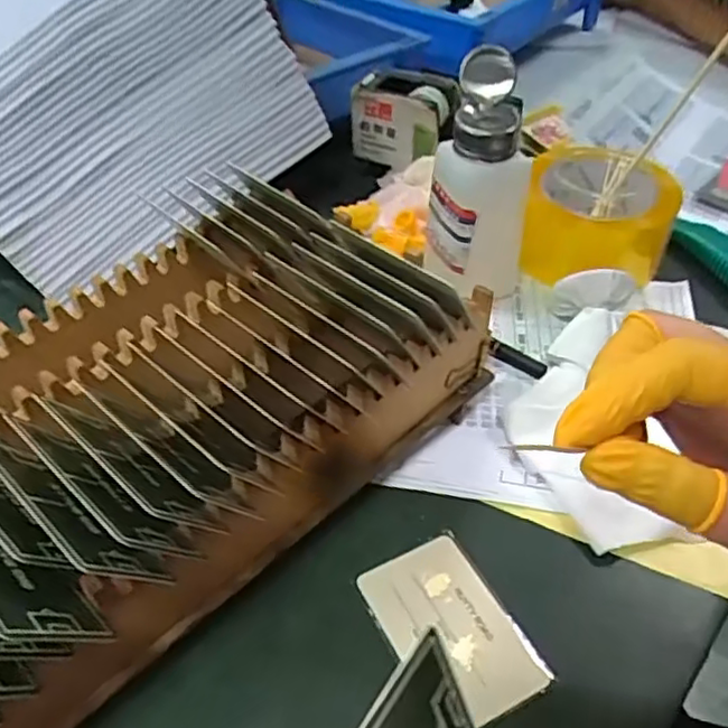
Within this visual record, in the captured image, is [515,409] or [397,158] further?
[397,158]

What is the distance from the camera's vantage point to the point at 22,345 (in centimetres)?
36.8

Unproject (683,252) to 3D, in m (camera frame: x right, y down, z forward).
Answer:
(0.230, -0.080, 0.513)

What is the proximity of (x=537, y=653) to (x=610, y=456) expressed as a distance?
0.142 m

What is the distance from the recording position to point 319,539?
0.359 metres

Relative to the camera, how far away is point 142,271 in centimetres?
40.3

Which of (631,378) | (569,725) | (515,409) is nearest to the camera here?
(631,378)

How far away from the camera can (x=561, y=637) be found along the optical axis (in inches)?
12.75

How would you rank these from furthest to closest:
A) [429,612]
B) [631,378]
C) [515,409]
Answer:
[515,409] > [429,612] > [631,378]

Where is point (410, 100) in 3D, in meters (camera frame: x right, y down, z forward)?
(0.035, -0.200, 0.540)

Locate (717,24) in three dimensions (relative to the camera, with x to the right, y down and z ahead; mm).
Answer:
(409, -394, 826)

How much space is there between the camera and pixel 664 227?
1.595ft

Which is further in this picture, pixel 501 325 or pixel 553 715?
pixel 501 325

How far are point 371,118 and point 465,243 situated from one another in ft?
0.564

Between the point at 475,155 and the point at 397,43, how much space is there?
10.00 inches

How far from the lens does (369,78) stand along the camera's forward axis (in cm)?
55.7

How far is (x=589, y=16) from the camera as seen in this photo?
2.570 feet

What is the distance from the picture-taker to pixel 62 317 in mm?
380

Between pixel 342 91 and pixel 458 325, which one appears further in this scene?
pixel 342 91

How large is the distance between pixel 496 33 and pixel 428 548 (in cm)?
49.7

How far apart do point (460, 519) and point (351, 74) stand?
0.360 meters

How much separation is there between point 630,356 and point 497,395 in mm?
198

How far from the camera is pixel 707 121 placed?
0.649 metres
